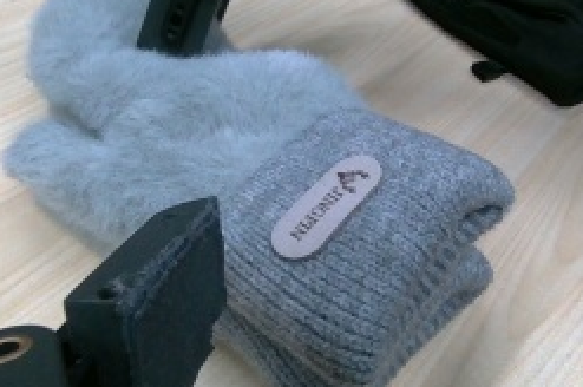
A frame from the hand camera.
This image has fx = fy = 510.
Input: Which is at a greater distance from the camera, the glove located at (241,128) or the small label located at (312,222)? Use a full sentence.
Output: Of the pair the glove located at (241,128) and the small label located at (312,222), the one farther out is the glove.
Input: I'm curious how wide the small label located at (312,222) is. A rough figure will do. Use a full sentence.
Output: Measured across, the small label located at (312,222) comes to 12 mm.
